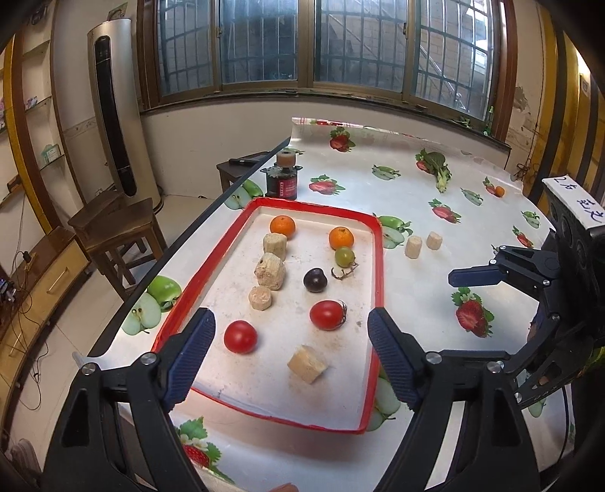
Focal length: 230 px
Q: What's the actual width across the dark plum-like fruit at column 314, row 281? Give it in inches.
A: Around 1.0 inches, I'd say.
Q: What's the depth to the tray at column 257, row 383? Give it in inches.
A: It's roughly 7.5 inches from the lens.
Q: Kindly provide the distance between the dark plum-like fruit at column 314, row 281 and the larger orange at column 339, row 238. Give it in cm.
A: Best guess: 8.0 centimetres.
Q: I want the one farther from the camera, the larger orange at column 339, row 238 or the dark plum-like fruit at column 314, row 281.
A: The larger orange is further away.
